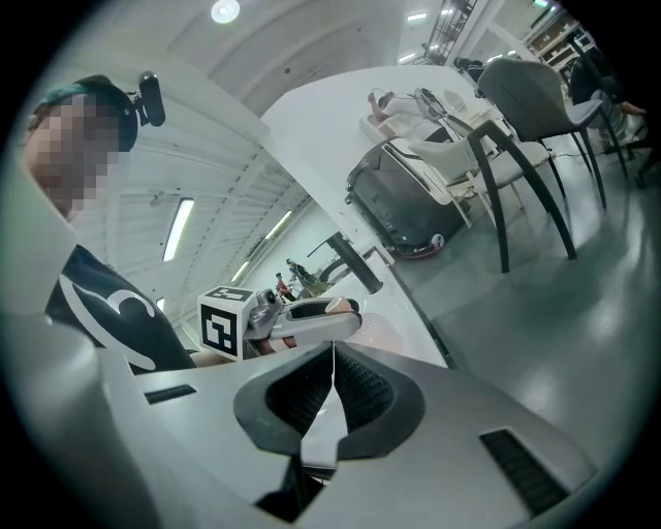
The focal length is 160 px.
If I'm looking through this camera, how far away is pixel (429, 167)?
111.8 centimetres

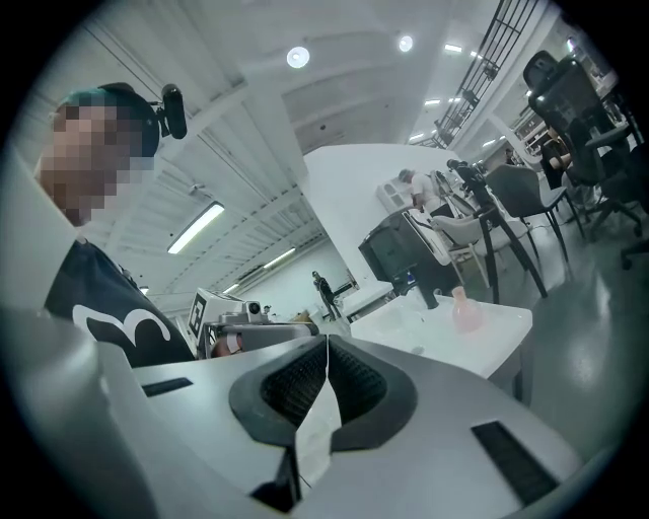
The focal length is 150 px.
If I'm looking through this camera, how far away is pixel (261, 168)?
189.5 centimetres

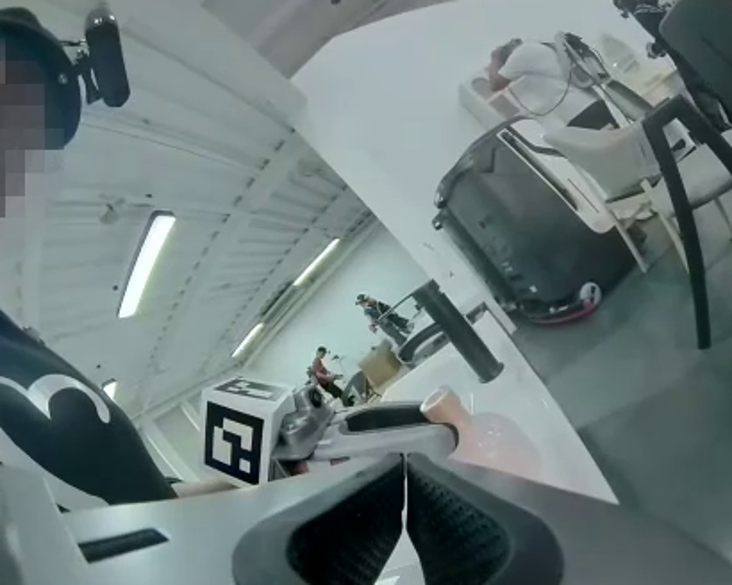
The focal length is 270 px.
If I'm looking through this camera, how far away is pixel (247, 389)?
20.2 centimetres

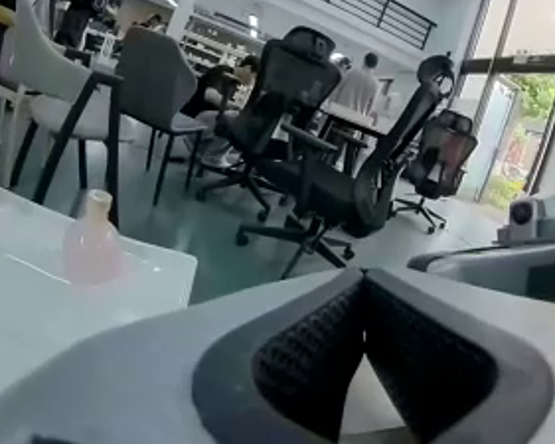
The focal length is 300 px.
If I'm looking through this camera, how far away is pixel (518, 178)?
361.6 centimetres

